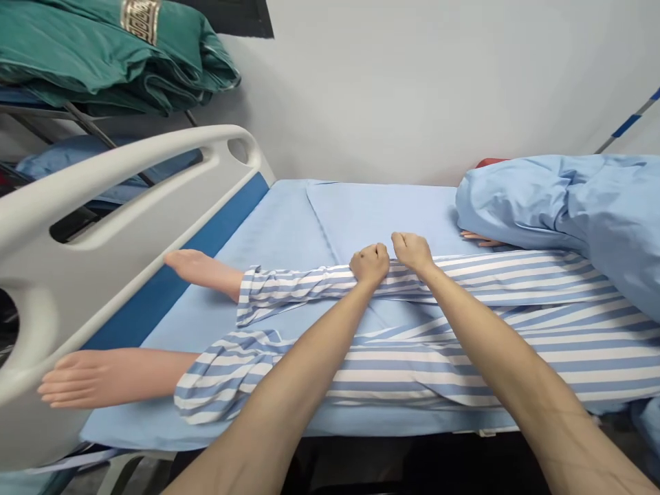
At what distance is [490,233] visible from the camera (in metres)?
0.49

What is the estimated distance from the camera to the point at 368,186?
843 millimetres

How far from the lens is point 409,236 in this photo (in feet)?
1.17

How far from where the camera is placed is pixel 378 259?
383 millimetres

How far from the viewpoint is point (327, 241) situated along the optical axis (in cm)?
61.9

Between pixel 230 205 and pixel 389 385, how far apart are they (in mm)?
662

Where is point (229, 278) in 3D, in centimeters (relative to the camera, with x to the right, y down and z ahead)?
(-17.1, 7.3, 44.9)

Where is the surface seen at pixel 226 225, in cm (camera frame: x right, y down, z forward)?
(-26.0, -7.7, 67.2)

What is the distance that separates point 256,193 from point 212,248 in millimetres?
311

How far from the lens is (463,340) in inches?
9.00

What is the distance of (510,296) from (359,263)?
1.068 ft

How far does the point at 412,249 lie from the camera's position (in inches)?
13.24

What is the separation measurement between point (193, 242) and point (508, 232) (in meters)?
0.74

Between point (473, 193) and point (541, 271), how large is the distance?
295mm

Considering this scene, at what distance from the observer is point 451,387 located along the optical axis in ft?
0.84

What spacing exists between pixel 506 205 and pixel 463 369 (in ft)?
1.46

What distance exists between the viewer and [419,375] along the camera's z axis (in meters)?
0.27

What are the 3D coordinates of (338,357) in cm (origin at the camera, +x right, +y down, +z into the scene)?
(1.3, 16.8, 25.5)
